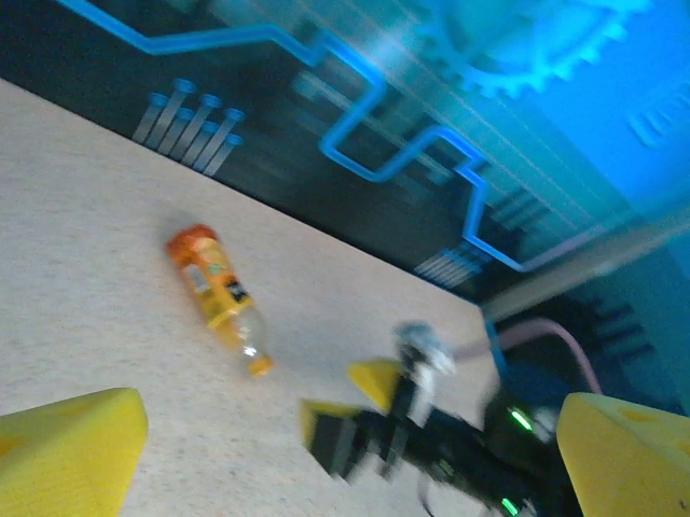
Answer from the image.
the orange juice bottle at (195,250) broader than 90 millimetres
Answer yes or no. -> no
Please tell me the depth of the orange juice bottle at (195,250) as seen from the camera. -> That's 51.3 centimetres.
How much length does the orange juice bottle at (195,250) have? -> About 20.2 centimetres, I think.
